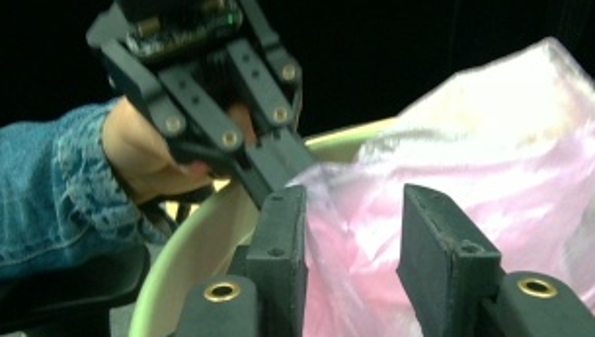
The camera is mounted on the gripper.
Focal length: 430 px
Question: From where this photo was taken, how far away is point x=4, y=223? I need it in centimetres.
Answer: 30.8 cm

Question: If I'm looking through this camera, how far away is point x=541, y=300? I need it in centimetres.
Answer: 6.2 cm

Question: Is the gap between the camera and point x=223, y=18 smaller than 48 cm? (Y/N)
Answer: Y

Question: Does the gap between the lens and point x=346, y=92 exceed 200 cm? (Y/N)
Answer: N

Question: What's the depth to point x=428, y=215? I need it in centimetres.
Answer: 8.6 cm

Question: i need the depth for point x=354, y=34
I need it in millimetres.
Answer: 1357 mm

